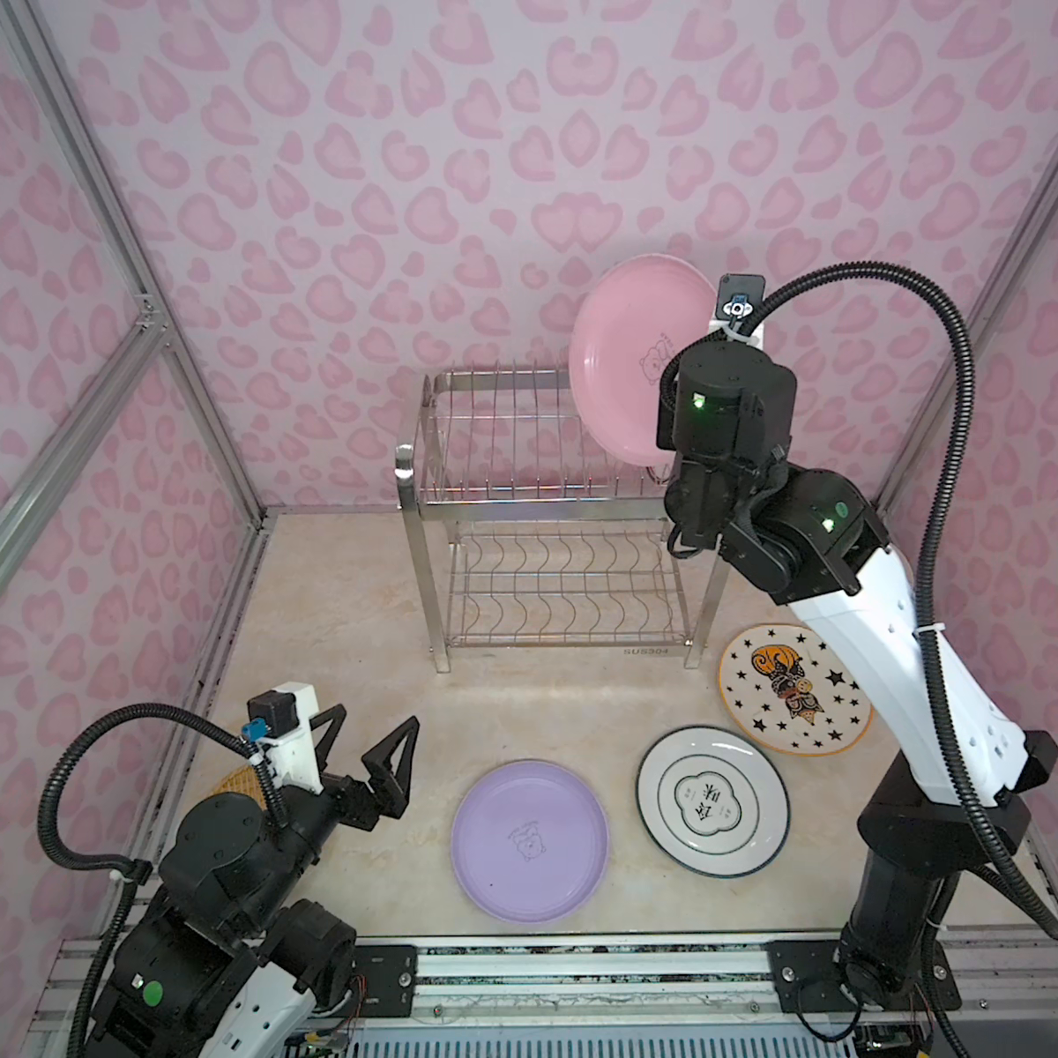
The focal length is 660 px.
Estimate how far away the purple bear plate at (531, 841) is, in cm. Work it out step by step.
Real size: about 20.6 cm
Edge pixels: (450, 841), (612, 841)
Apparent size = 612 - 450 = 162 px
Distance from the camera = focal length * real size / apparent size = 660 * 20.6 / 162 = 83.9 cm
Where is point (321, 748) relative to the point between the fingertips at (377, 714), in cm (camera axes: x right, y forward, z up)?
-5.7, 0.2, -3.4
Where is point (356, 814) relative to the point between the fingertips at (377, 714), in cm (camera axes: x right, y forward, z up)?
0.2, -8.6, -6.6
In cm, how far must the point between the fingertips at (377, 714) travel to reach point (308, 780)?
11.1
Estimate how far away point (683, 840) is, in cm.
84.1
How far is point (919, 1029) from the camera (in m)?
0.720
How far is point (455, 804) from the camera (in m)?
0.886
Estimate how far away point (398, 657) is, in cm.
102.1
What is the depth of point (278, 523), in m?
1.217
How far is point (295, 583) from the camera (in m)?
1.132
